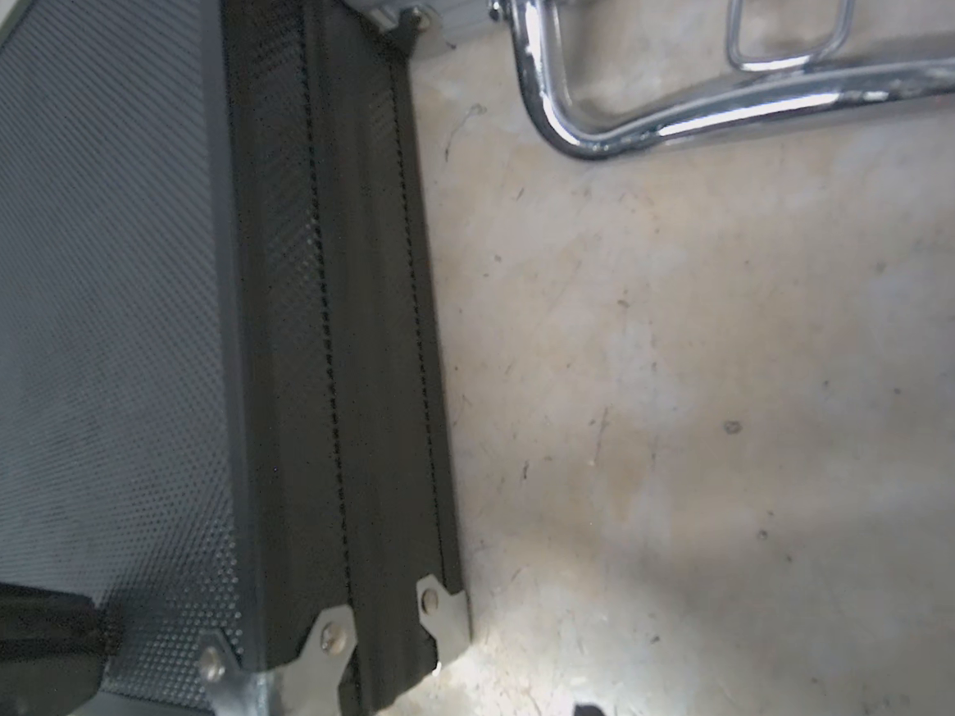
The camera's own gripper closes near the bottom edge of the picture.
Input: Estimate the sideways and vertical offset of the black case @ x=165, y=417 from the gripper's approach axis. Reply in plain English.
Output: To line the gripper up with the black case @ x=165, y=417 in its own frame, it should move 7.0 cm to the left and 3.0 cm up.
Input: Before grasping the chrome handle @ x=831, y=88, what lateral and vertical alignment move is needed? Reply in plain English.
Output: Depth aside, aligning with the chrome handle @ x=831, y=88 needs a move of 6.2 cm to the right and 9.0 cm up.
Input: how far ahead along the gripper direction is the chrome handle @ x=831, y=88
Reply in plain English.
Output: Ignoring sideways offset, the chrome handle @ x=831, y=88 is ahead of the fingertips along the gripper's pointing direction by 4.8 cm.
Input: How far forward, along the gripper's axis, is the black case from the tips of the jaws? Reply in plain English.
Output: The forward distance from the fingertips along the tool axis to the black case is 4.3 cm.
